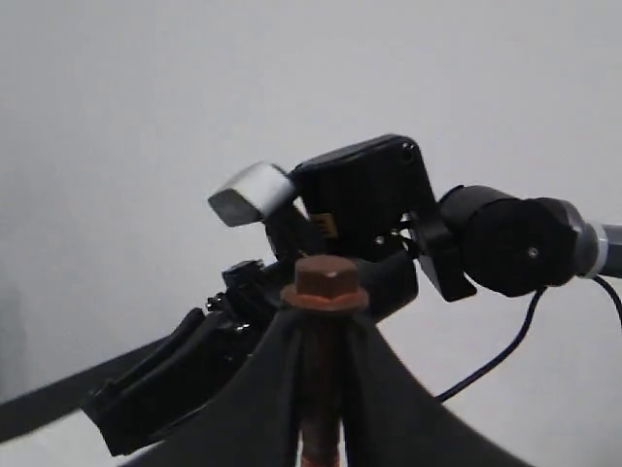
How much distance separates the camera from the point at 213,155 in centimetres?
76.8

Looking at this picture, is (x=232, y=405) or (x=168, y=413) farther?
(x=168, y=413)

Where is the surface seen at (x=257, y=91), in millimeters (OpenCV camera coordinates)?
(-80, -177, 705)

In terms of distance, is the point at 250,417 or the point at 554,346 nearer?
the point at 250,417

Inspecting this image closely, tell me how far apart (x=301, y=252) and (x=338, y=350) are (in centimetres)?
16.5

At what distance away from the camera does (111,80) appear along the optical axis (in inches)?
32.83

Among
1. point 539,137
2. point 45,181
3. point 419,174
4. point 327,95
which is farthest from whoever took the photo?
point 45,181

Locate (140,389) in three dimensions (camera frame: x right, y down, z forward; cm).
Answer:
(-8.1, 8.4, 22.9)

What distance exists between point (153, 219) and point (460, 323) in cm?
53.4

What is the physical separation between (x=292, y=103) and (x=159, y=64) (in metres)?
0.252

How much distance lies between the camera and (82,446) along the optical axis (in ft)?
1.862

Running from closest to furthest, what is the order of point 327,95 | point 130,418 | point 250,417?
1. point 250,417
2. point 130,418
3. point 327,95

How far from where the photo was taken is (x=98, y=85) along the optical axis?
851mm

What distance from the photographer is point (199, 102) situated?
2.482ft

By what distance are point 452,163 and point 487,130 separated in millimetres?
55

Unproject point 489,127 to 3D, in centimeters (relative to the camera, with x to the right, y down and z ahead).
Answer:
(20.9, -10.0, 56.9)

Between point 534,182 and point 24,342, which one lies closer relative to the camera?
point 534,182

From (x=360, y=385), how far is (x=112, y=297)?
0.936 meters

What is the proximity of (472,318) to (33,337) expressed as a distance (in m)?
0.923

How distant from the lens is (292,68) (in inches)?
26.47

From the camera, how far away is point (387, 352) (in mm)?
94

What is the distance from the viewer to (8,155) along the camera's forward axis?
3.263 ft

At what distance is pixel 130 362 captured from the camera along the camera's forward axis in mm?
730
